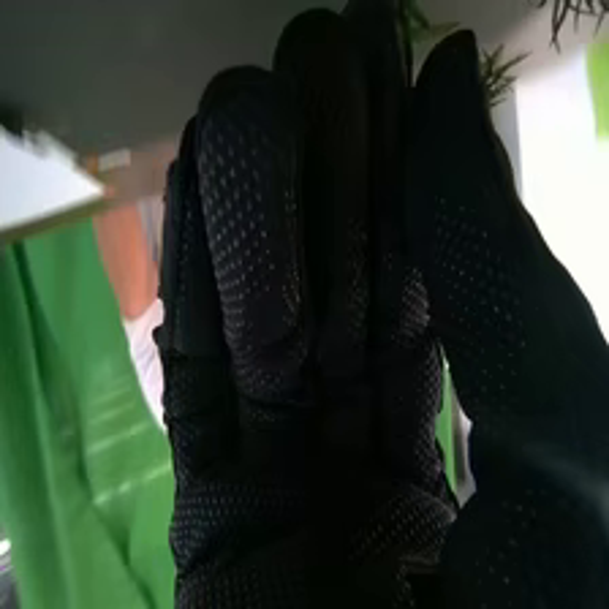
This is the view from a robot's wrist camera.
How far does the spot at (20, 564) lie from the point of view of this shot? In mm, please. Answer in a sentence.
Its depth is about 1137 mm.
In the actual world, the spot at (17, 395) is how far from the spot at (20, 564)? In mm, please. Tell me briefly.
Roughly 356 mm in a straight line.
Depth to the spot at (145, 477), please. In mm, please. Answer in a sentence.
The depth is 1270 mm.
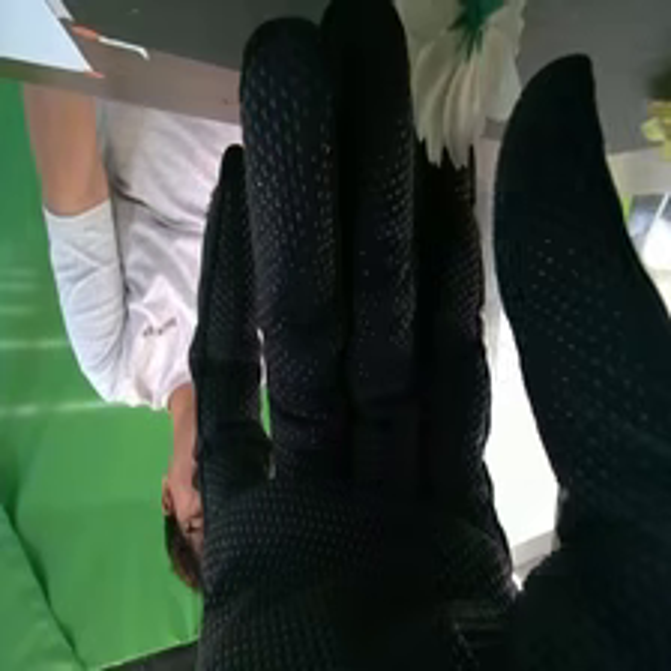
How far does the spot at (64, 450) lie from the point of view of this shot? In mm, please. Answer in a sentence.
Its depth is about 1115 mm.
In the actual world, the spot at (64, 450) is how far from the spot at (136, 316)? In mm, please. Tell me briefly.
Roughly 666 mm in a straight line.
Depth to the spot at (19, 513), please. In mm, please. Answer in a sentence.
The depth is 1074 mm.
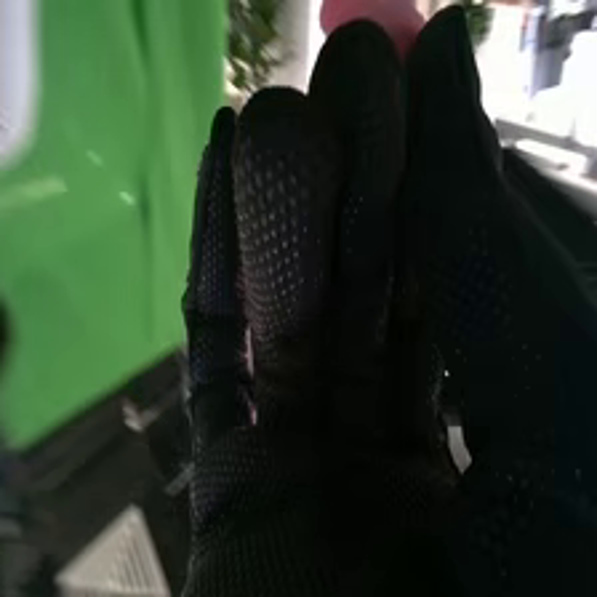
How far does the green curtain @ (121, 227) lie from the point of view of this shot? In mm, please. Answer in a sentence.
Its depth is about 1350 mm.
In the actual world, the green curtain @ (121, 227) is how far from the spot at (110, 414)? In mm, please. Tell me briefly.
Roughly 2506 mm in a straight line.
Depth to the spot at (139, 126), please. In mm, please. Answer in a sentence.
The depth is 1272 mm.
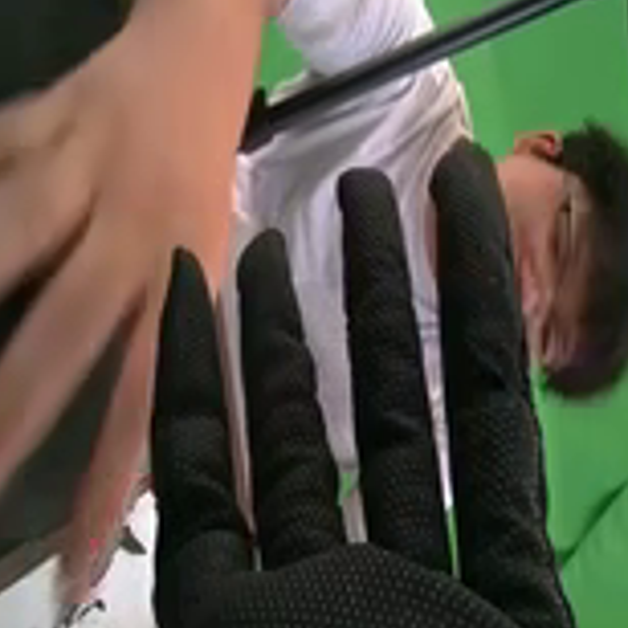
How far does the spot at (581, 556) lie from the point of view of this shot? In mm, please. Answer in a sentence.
Its depth is about 1305 mm.
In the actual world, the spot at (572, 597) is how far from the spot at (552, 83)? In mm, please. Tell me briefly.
Roughly 932 mm in a straight line.
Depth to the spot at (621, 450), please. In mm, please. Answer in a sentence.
The depth is 1324 mm.
